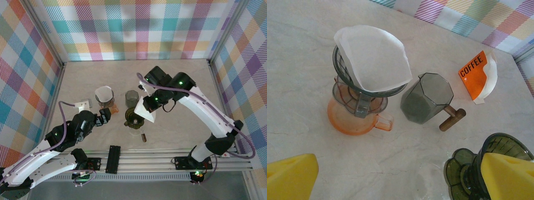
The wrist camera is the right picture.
1. Estimate the orange COFFEE packet at (475, 75)'s real width, not how big it looks in the image.
[a] 7.7 inches
[b] 4.3 inches
[b] 4.3 inches
